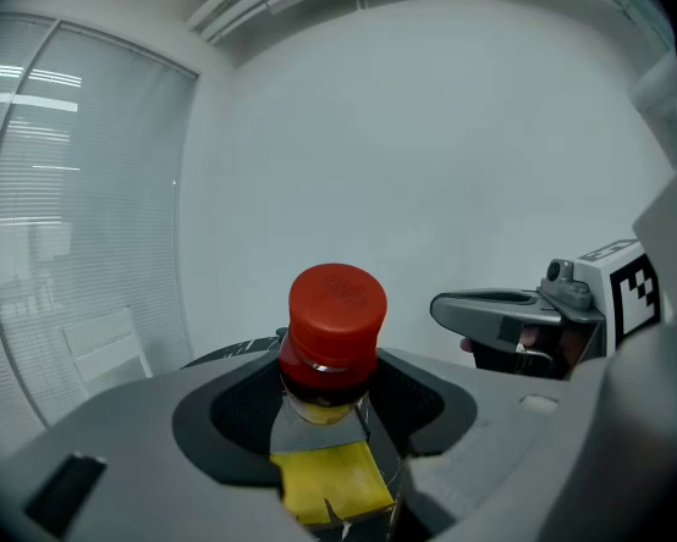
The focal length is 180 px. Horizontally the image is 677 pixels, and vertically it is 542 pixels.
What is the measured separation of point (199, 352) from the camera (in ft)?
3.66

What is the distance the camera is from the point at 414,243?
0.68 metres

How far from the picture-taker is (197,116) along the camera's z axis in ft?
2.63

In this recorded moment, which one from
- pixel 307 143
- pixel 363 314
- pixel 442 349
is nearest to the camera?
pixel 363 314

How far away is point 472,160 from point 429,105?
0.988 feet

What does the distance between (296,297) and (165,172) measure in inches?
53.48

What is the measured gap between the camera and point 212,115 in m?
0.89

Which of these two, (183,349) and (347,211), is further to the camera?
(183,349)

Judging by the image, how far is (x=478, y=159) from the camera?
547mm

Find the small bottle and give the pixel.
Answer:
(328,369)

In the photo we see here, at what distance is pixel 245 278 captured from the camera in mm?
975

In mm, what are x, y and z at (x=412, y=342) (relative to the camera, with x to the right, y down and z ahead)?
(308, 301, 728)

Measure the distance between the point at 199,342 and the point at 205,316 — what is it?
0.23 metres

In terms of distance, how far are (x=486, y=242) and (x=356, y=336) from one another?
774 mm

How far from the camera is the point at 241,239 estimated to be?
957 millimetres

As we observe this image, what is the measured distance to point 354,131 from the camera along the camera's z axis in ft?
2.25

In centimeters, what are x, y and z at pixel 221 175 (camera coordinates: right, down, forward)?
(-75.4, -61.3, 96.7)

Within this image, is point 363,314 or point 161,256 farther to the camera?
point 161,256
